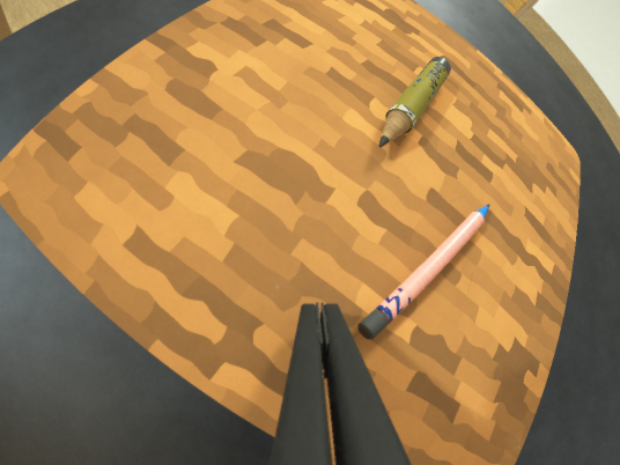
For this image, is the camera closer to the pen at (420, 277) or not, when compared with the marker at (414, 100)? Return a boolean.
True
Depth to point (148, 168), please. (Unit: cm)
14.6 cm.
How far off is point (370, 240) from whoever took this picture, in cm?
16.8 cm.
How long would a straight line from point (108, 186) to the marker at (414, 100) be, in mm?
173 mm.
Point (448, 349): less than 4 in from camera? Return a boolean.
False
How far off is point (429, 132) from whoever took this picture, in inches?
8.2 in.
